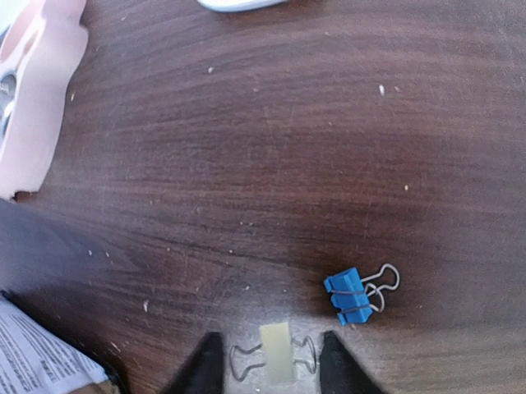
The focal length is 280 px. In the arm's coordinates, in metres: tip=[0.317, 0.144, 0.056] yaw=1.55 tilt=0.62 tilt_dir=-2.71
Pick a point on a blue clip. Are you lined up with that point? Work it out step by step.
Blue clip: pixel (351, 290)
Spot straight below the gripper: (298, 311)
Error right in the picture ≈ 0.027 m
Error up in the picture ≈ 0.014 m
Picture right, in the arm's axes = (cos(yaw), sin(yaw)) = (cos(1.55), sin(1.55)) = (0.021, 1.000)
Picture up, in the arm's axes = (-sin(yaw), cos(yaw)) = (-1.000, 0.021)
Move = error right × picture right + error up × picture up = 0.027 × (0.021, 1.000) + 0.014 × (-1.000, 0.021) = (-0.013, 0.027) m
Target = tip + move = (0.317, 0.144) + (-0.013, 0.027) = (0.304, 0.171) m
Length of the move = √((-0.013)² + 0.027²) = 0.030 m
Lined up (within 0.02 m)? 0.030 ≥ 0.02, so no
